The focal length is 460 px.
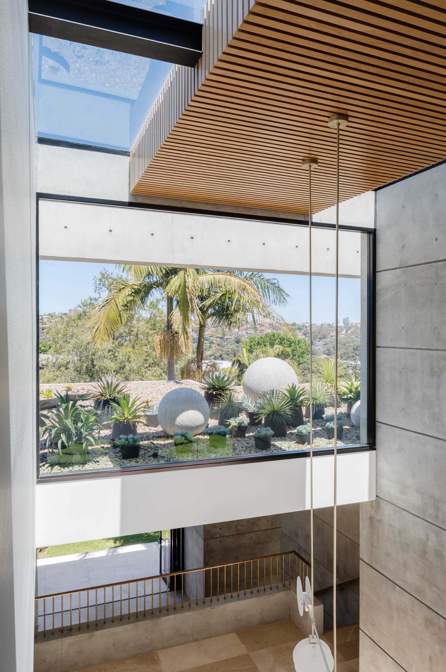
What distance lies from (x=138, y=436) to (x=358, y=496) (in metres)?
2.79

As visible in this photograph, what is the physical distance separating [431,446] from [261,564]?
5.77 meters

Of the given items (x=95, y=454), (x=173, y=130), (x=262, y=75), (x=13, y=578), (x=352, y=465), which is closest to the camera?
(x=13, y=578)

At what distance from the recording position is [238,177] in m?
4.30

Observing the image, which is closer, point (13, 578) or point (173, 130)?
point (13, 578)

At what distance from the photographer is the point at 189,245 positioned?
17.1 ft

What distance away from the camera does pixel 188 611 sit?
7129mm

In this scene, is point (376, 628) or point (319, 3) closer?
point (319, 3)

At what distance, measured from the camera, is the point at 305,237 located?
572cm

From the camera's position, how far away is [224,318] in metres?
5.75

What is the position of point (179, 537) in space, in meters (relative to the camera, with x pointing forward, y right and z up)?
(9.71, -0.93, -4.28)

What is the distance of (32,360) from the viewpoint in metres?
3.21

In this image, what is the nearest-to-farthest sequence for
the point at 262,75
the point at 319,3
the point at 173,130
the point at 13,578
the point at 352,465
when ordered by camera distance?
the point at 13,578, the point at 319,3, the point at 262,75, the point at 173,130, the point at 352,465

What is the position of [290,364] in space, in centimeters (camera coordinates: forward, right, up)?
(571, 85, -36)

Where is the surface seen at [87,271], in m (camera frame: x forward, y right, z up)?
(4.98, -1.47, 0.70)

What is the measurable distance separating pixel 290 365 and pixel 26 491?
390 centimetres

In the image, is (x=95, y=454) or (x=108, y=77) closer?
(x=108, y=77)

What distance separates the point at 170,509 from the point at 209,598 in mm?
3571

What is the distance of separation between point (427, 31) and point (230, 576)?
9.25m

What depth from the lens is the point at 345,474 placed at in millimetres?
5582

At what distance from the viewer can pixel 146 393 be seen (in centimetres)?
511

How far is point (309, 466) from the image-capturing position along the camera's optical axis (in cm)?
546

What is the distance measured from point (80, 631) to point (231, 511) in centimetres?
349
